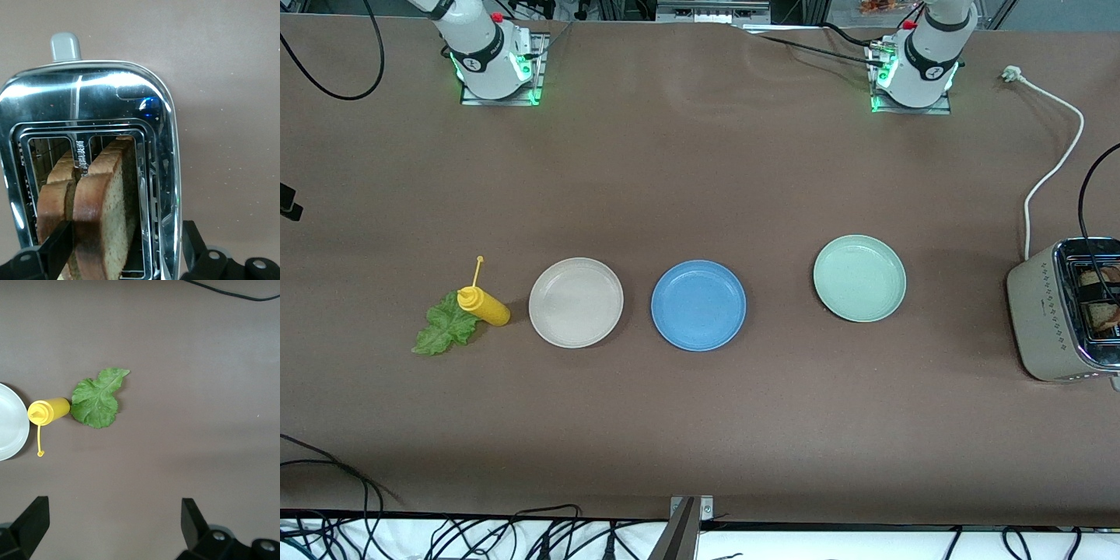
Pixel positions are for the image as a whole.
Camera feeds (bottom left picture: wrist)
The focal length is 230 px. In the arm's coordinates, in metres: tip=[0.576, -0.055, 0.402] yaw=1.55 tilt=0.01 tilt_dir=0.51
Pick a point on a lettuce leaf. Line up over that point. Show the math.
Lettuce leaf: pixel (97, 396)
Where the gripper would land: (125, 424)
Error right in the image ≈ -0.065 m
Error up in the image ≈ 0.070 m
Image right, in the arm's axes = (cos(yaw), sin(yaw)) = (cos(1.55), sin(1.55)) = (0.021, 1.000)
Image up, in the arm's axes = (-sin(yaw), cos(yaw)) = (-1.000, 0.021)
Move = error right × image right + error up × image up = -0.065 × (0.021, 1.000) + 0.070 × (-1.000, 0.021) = (-0.071, -0.064) m
New position = tip + move = (0.576, -0.055) + (-0.071, -0.064) = (0.505, -0.119) m
Length of the move = √((-0.071)² + (-0.064)²) = 0.096 m
Lined up already (within 0.02 m)? 0.096 ≥ 0.02, so no
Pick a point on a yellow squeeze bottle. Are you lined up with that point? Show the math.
Yellow squeeze bottle: pixel (49, 411)
Where the gripper would land: (125, 424)
Error right in the image ≈ -0.137 m
Error up in the image ≈ 0.046 m
Image right, in the arm's axes = (cos(yaw), sin(yaw)) = (cos(1.55), sin(1.55)) = (0.021, 1.000)
Image up, in the arm's axes = (-sin(yaw), cos(yaw)) = (-1.000, 0.021)
Move = error right × image right + error up × image up = -0.137 × (0.021, 1.000) + 0.046 × (-1.000, 0.021) = (-0.049, -0.136) m
New position = tip + move = (0.576, -0.055) + (-0.049, -0.136) = (0.527, -0.191) m
Length of the move = √((-0.049)² + (-0.136)²) = 0.145 m
Lined up (within 0.02 m)? 0.145 ≥ 0.02, so no
